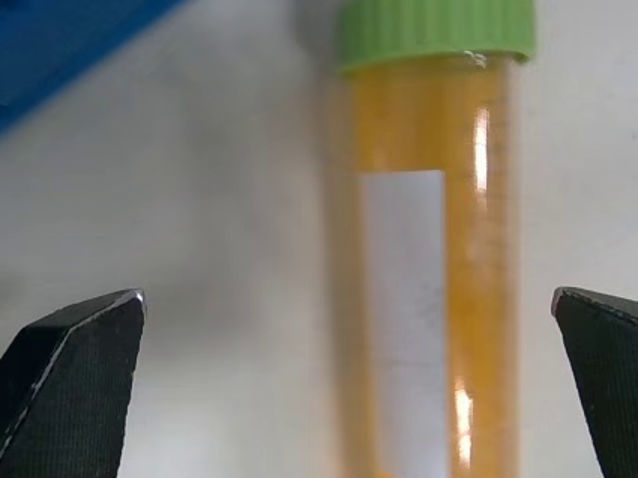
Give me the depth of the spot at (608, 128).

~5.2 in

Give me the depth of the spot at (69, 133).

~5.2 in

Give me the depth of the spot at (374, 370).

~5.0 in

Give me the depth of the spot at (446, 205).

~4.4 in

